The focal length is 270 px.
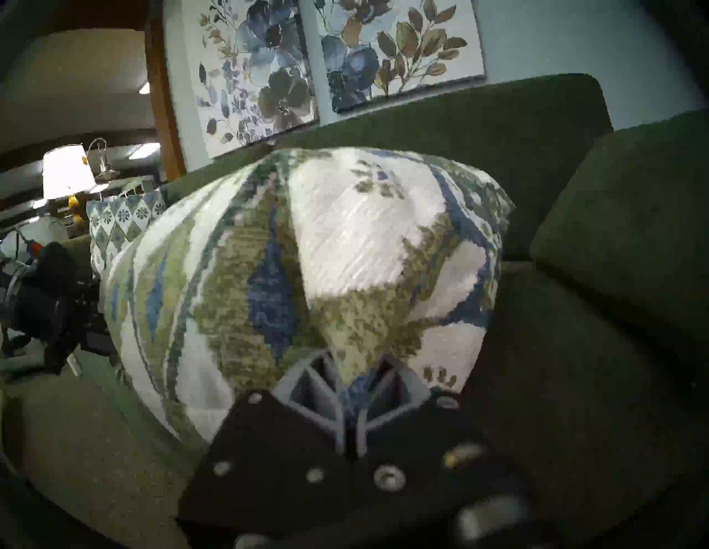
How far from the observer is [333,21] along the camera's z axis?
95.0cm

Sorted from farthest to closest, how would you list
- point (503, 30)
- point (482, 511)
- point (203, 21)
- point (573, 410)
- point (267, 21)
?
1. point (203, 21)
2. point (267, 21)
3. point (503, 30)
4. point (573, 410)
5. point (482, 511)

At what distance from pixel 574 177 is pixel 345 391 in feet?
1.725

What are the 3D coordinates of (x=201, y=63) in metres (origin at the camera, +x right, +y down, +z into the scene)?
(-0.853, -1.200, 1.315)

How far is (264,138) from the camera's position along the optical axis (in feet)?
4.327

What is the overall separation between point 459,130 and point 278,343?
2.235ft

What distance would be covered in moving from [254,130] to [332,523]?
158.2 cm

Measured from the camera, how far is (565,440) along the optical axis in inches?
6.30

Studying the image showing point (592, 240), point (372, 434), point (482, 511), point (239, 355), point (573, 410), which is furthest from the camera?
point (592, 240)

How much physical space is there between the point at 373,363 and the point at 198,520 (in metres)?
0.062

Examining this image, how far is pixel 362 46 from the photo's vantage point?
3.113 feet

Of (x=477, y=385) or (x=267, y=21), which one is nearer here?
(x=477, y=385)

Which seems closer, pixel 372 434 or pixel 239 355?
pixel 372 434

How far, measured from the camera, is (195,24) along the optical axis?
122.6 centimetres

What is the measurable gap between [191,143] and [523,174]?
189.0 centimetres

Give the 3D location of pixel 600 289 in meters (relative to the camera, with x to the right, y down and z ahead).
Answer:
(0.266, 0.018, 0.244)

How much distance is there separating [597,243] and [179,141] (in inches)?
86.18

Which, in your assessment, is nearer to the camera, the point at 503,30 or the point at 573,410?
the point at 573,410

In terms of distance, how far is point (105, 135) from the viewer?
354.3 cm

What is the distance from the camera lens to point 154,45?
1417 millimetres

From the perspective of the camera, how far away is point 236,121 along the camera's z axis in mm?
1357

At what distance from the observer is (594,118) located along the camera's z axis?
18.49 inches

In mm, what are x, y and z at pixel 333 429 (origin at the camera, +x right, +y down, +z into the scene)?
(-4, 43, 71)
